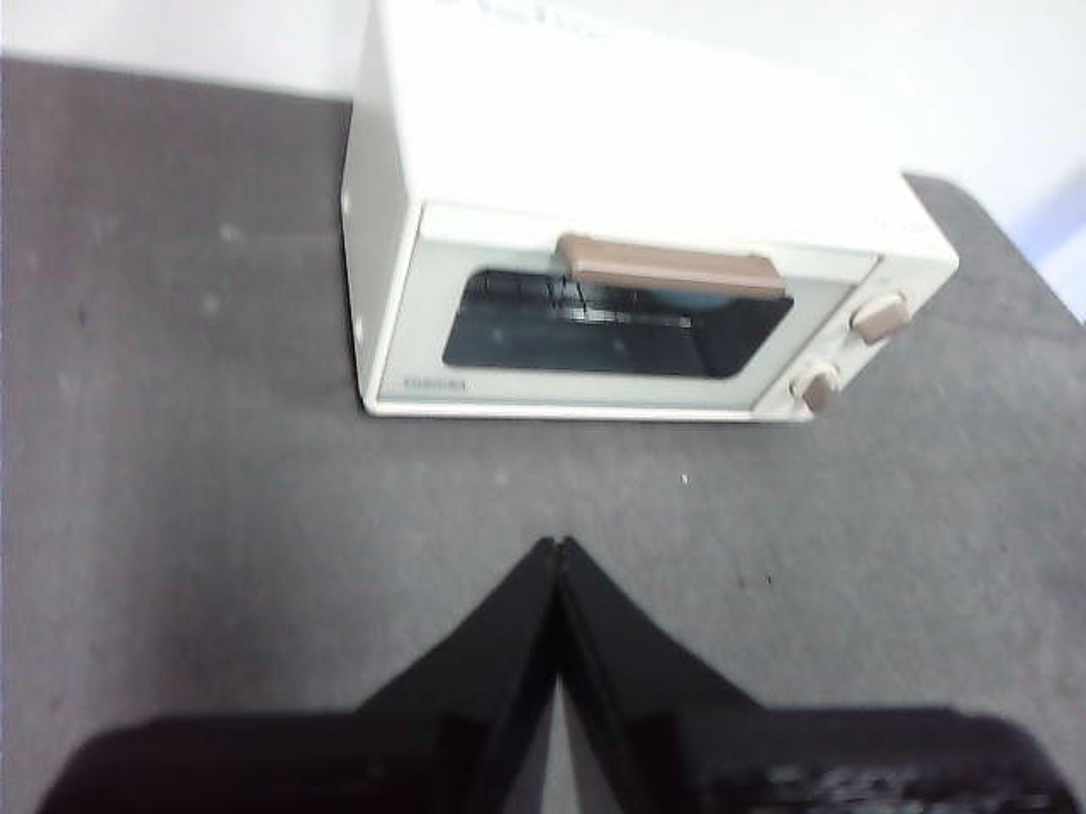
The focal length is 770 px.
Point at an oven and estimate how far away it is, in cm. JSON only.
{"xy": [626, 256], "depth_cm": 40.9}
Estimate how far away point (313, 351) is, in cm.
54.2
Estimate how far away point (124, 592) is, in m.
0.407
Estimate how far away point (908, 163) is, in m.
0.961
